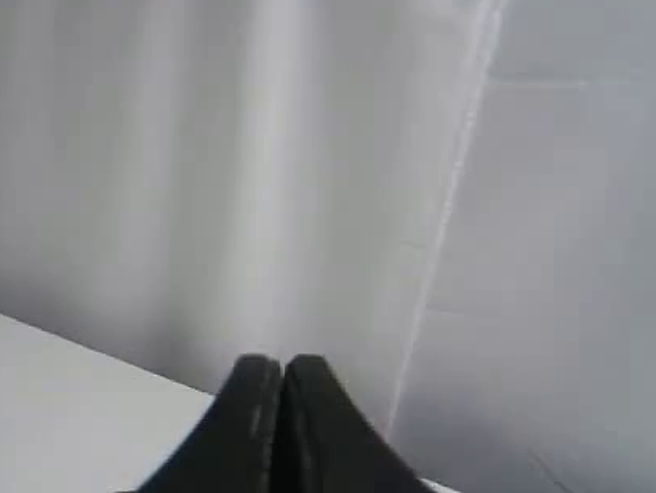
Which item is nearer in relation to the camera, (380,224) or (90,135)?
(380,224)

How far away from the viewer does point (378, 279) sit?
2.835ft

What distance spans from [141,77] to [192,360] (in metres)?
0.36

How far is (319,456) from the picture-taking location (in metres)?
0.09

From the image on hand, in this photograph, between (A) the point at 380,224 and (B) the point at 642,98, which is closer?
(B) the point at 642,98

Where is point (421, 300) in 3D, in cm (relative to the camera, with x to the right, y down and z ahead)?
(9.9, 5.7, 84.7)

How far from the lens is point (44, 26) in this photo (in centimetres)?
99.5

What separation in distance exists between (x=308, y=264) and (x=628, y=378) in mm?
345

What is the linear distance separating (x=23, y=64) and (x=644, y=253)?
785mm

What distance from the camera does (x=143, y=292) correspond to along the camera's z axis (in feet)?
3.32

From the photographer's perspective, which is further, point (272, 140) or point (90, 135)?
point (90, 135)

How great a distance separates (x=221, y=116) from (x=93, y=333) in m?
0.37

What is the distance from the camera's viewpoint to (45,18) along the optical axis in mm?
991

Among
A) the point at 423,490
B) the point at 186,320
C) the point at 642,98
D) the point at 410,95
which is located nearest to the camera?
the point at 423,490

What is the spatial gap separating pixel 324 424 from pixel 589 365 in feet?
2.43

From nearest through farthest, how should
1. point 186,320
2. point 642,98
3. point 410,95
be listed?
point 642,98 → point 410,95 → point 186,320

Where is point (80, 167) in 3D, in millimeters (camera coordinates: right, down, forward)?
(-324, -104, 1014)

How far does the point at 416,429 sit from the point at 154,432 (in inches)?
11.15

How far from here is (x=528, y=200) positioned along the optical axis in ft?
2.56

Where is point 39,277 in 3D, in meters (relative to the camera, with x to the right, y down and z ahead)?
(-0.408, 0.044, 1.091)

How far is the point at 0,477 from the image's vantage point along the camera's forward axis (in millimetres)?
693

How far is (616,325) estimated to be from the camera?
76.6 centimetres

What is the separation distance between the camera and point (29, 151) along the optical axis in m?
1.05
